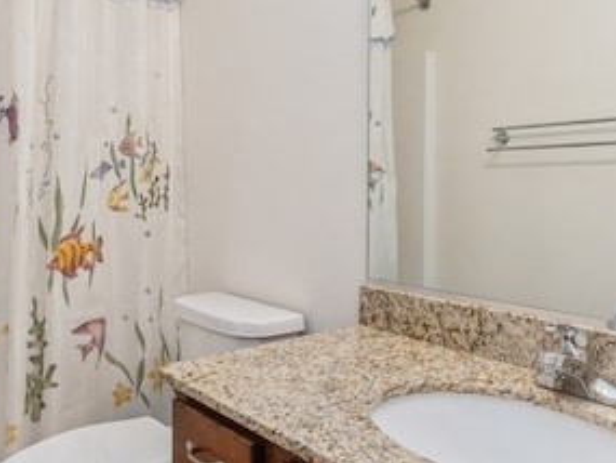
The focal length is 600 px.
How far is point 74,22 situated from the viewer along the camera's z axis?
179 centimetres

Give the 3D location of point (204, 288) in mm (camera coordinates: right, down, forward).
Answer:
(-365, 193, 2093)

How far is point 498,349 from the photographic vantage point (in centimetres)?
120

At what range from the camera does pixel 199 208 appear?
6.85ft

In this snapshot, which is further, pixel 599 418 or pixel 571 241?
pixel 571 241

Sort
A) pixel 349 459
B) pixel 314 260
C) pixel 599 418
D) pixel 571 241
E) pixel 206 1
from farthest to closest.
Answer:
pixel 206 1
pixel 314 260
pixel 571 241
pixel 599 418
pixel 349 459

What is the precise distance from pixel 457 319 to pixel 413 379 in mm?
227

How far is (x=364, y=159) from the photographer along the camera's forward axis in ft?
4.84

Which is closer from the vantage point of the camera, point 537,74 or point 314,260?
point 537,74

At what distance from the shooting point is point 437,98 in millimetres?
1352

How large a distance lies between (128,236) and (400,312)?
41.3 inches

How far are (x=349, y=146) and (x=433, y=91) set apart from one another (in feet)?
0.86

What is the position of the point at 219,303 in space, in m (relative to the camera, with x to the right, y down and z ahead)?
(-0.27, 0.21, 1.79)

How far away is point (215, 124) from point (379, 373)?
1.15m

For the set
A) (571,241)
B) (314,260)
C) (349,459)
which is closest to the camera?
(349,459)

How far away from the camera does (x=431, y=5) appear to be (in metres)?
1.34

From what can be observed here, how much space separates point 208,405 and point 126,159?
3.90 feet

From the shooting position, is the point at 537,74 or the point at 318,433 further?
the point at 537,74

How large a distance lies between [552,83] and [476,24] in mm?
219

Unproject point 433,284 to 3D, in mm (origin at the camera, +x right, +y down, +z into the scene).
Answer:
(280, 114, 1371)

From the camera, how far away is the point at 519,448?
1019mm

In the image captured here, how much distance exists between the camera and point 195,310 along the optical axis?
1737mm

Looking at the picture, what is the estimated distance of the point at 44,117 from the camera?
1.81 metres
